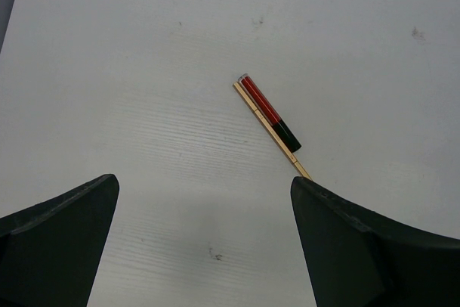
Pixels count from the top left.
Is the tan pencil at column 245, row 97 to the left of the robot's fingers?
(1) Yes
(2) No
2
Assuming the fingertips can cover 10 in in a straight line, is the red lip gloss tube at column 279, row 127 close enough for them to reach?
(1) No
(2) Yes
2
